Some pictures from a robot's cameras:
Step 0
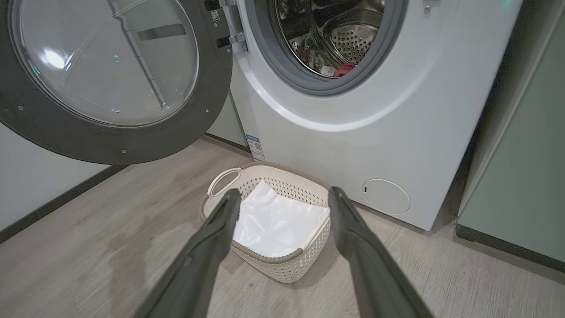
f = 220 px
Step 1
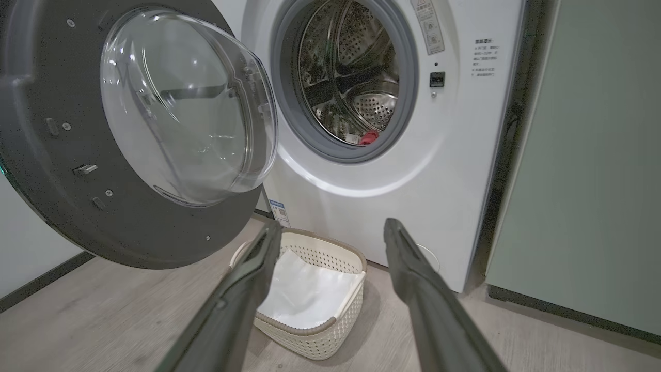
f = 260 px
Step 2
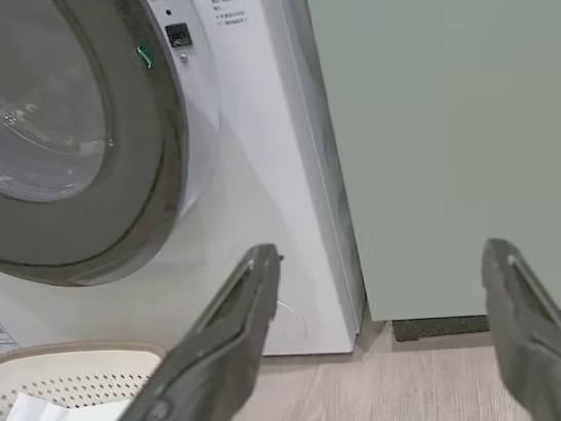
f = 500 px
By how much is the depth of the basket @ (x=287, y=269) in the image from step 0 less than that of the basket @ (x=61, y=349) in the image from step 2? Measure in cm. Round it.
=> 32 cm
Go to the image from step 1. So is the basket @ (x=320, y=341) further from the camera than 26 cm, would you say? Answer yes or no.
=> yes
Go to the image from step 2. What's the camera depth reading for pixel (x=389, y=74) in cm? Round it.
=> about 48 cm
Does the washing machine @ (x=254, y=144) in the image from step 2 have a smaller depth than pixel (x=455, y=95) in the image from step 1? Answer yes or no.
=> no
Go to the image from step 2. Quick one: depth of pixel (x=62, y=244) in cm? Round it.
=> about 67 cm
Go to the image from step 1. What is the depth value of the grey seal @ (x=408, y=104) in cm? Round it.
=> about 45 cm
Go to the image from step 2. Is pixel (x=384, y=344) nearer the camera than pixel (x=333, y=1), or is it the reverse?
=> pixel (x=333, y=1)
